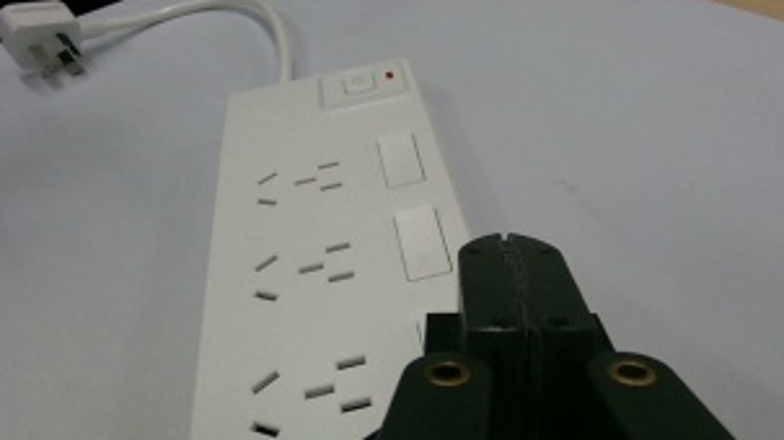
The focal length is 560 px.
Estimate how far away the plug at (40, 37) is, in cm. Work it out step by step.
Real span ≈ 3.9 cm
Edge pixels: (38, 4), (43, 73)
Apparent span = √((43 − 38)² + (73 − 4)²) = 69 px
Depth = focal length × real span ÷ apparent span = 560 × 3.9 ÷ 69 = 31.7 cm
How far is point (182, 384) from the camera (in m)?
0.18
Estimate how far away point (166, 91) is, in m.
0.31
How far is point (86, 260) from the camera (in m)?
0.22
